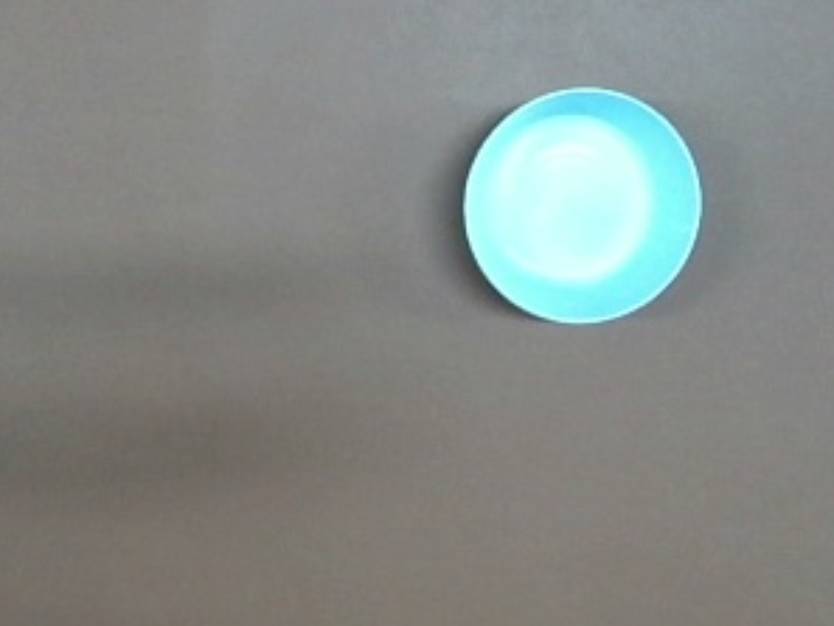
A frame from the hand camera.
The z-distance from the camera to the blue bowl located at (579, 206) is 58.8 centimetres.
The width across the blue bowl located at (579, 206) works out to 12.4 centimetres.
